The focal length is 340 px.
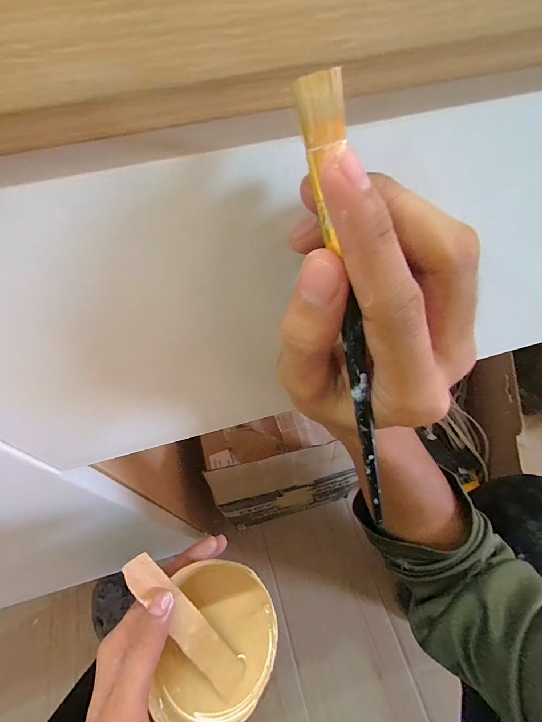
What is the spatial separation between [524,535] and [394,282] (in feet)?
1.110

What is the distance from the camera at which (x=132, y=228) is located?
0.399 ft

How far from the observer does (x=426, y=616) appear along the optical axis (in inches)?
11.23

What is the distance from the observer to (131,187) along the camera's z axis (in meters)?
0.107

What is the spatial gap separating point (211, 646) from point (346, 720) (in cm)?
60.0

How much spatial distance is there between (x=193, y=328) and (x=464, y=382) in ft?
2.747

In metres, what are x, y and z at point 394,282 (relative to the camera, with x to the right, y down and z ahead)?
(0.034, -0.022, 0.095)

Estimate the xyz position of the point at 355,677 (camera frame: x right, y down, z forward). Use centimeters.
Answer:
(15.3, 57.5, 62.5)

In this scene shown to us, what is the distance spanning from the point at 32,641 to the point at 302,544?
1.853ft

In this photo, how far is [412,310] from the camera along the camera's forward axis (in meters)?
0.098

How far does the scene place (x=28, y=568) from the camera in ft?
2.881

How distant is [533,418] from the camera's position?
31.97 inches

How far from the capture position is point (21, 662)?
662 mm

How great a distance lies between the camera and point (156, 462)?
1.599 feet

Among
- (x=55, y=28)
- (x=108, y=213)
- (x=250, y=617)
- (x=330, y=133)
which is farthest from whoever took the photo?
(x=250, y=617)

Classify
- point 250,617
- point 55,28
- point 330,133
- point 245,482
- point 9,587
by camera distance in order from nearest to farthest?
point 55,28, point 330,133, point 250,617, point 245,482, point 9,587

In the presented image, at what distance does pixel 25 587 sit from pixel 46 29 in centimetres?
118.0

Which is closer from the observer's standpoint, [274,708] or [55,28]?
[55,28]

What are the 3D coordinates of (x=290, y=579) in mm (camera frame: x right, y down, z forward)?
(39, 451, 709)

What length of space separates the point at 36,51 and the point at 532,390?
988 millimetres

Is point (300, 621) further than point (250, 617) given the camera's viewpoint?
Yes

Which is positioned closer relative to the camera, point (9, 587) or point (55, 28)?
point (55, 28)

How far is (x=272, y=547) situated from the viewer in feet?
2.412
